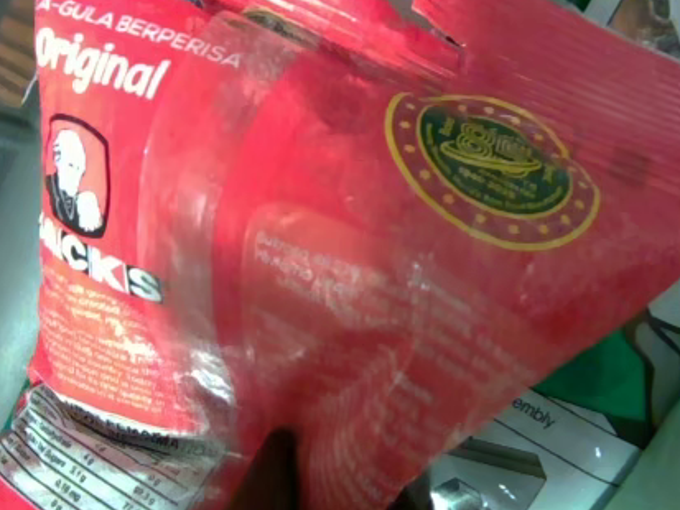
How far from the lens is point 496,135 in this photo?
80 millimetres

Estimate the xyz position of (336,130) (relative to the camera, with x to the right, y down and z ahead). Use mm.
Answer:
(-1, -18, 78)

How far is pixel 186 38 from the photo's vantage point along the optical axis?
0.080 meters

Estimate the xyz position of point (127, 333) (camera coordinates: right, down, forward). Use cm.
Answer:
(-3.5, 1.3, 8.5)

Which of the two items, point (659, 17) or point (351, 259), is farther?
point (659, 17)

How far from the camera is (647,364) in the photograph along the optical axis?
10.1cm

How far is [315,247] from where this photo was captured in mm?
77

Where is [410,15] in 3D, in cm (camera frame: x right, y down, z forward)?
(1.1, -3.6, 8.3)

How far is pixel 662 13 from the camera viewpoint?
97 millimetres

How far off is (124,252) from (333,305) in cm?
3.4

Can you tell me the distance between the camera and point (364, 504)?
2.58 inches

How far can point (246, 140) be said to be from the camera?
0.258ft

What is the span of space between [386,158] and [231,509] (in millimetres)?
51

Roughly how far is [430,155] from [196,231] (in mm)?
36

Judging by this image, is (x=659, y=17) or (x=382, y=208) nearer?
(x=382, y=208)

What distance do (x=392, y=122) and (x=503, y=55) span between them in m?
0.022

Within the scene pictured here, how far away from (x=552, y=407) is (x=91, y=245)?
0.088 meters

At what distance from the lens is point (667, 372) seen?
3.97 inches

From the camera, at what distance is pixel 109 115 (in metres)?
0.079

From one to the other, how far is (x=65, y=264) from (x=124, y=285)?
0.011m
